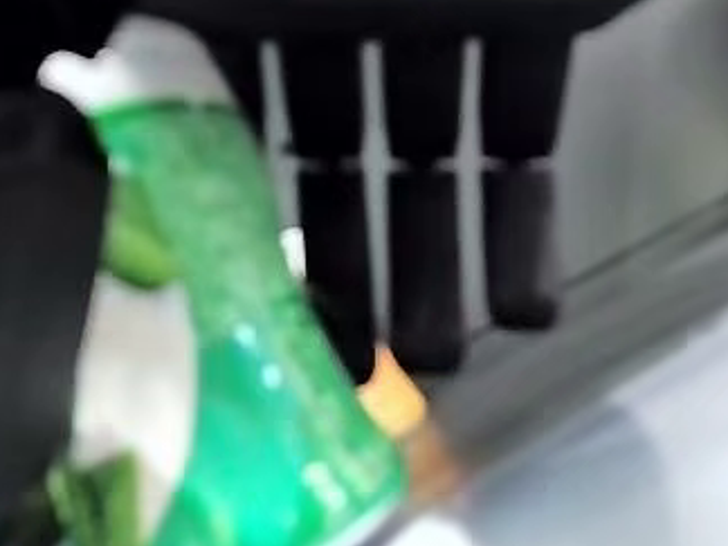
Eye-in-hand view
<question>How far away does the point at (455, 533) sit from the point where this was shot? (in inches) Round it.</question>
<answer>4 in</answer>
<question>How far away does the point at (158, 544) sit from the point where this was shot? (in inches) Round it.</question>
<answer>4 in</answer>
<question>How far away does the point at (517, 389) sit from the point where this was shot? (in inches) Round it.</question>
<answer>5 in</answer>
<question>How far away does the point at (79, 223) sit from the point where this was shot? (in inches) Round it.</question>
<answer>3 in</answer>
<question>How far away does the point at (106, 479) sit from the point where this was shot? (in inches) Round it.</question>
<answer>4 in</answer>
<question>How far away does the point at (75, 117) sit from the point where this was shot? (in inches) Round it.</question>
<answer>3 in</answer>
